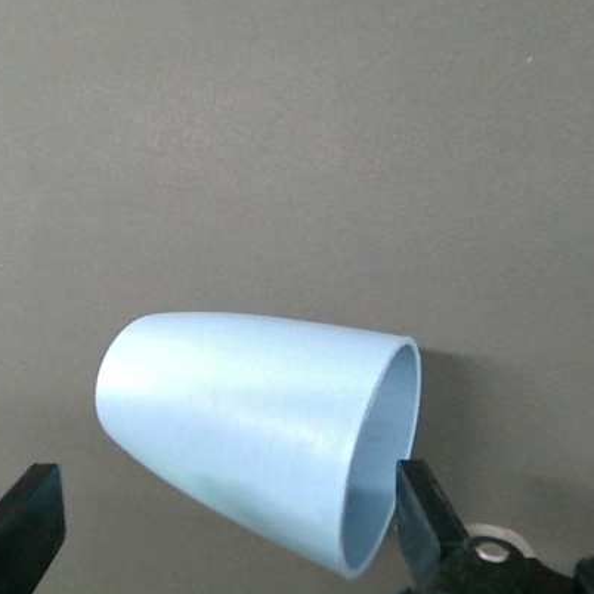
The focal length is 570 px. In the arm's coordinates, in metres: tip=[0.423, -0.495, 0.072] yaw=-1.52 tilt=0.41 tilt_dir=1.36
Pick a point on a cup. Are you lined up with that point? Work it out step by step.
Cup: pixel (250, 446)
Spot straight below the gripper: (241, 492)
Offset right in the picture ≈ 0.004 m
Offset up in the picture ≈ 0.014 m
Picture right, in the arm's axes = (cos(yaw), sin(yaw)) = (cos(-1.52), sin(-1.52)) = (0.051, -0.999)
Picture up, in the arm's axes = (-sin(yaw), cos(yaw)) = (0.999, 0.051)
Move = offset right * picture right + offset up * picture up = 0.004 * (0.051, -0.999) + 0.014 * (0.999, 0.051) = (0.014, -0.003) m
New position = tip + move = (0.423, -0.495) + (0.014, -0.003) = (0.437, -0.498) m
Length of the move = sqrt(0.014^2 + (-0.003)^2) = 0.014 m
Lined up (within 0.02 m)? 0.014 < 0.02, so yes
